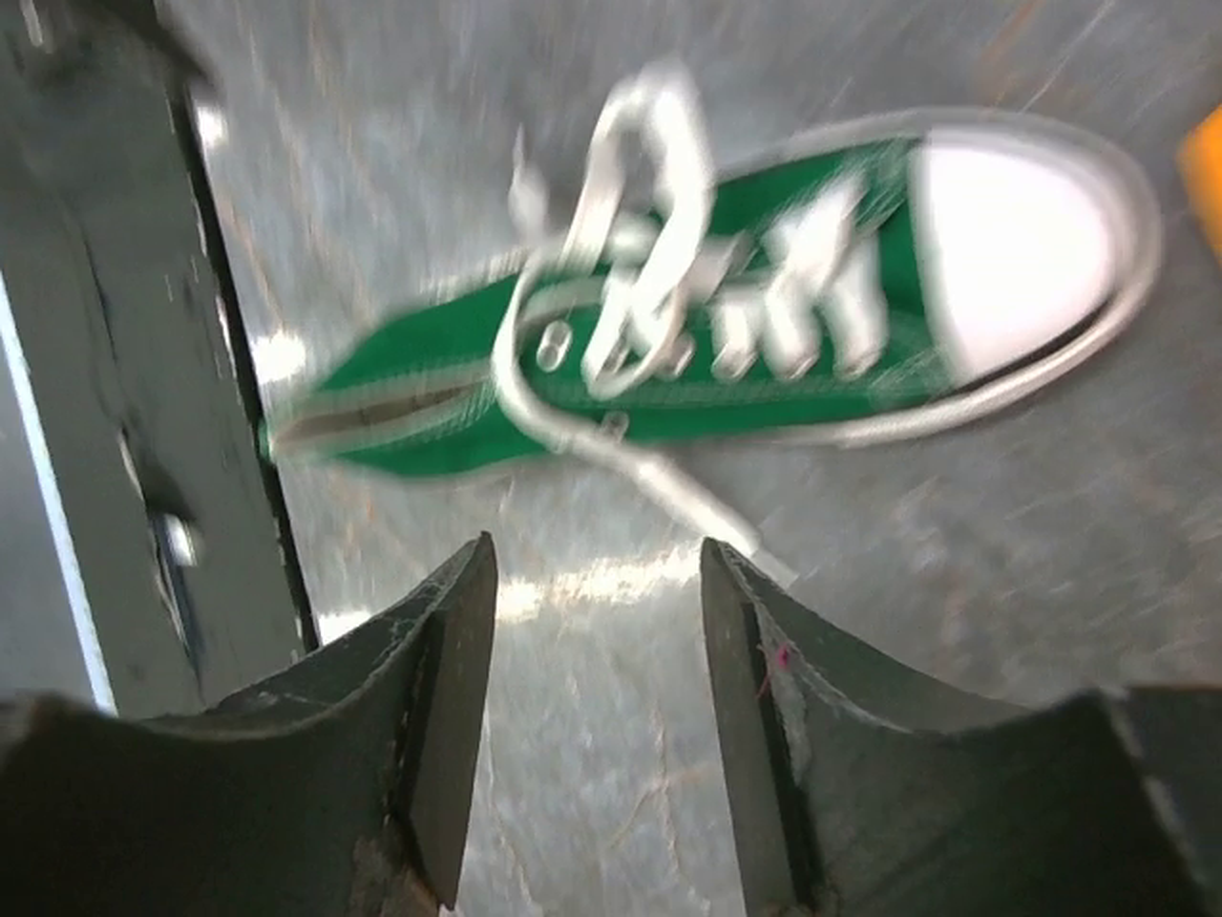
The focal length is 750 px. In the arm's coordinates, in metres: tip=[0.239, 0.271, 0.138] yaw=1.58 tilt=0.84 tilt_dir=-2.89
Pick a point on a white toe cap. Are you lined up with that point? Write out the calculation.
White toe cap: at (1016, 249)
Spot straight below the gripper: (689, 500)
Offset right in the image ≈ 0.095 m
Offset up in the image ≈ 0.074 m
Image right, in the arm's axes = (cos(yaw), sin(yaw)) = (cos(1.58), sin(1.58)) = (-0.009, 1.000)
Image up, in the arm's axes = (-sin(yaw), cos(yaw)) = (-1.000, -0.009)
Move = offset right × image right + offset up × image up = 0.095 × (-0.009, 1.000) + 0.074 × (-1.000, -0.009) = (-0.075, 0.094) m
New position = tip + move = (0.239, 0.271) + (-0.075, 0.094) = (0.164, 0.365) m
Length of the move = √((-0.075)² + 0.094²) = 0.120 m
Lined up (within 0.02 m)? 0.120 ≥ 0.02, so no
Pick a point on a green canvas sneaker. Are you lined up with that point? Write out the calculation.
Green canvas sneaker: at (892, 277)
Spot straight below the gripper: (689, 500)
Offset right in the image ≈ 0.063 m
Offset up in the image ≈ 0.067 m
Image right, in the arm's axes = (cos(yaw), sin(yaw)) = (cos(1.58), sin(1.58)) = (-0.009, 1.000)
Image up, in the arm's axes = (-sin(yaw), cos(yaw)) = (-1.000, -0.009)
Move = offset right × image right + offset up × image up = 0.063 × (-0.009, 1.000) + 0.067 × (-1.000, -0.009) = (-0.068, 0.062) m
New position = tip + move = (0.239, 0.271) + (-0.068, 0.062) = (0.171, 0.333) m
Length of the move = √((-0.068)² + 0.062²) = 0.092 m
Lined up (within 0.02 m)? 0.092 ≥ 0.02, so no
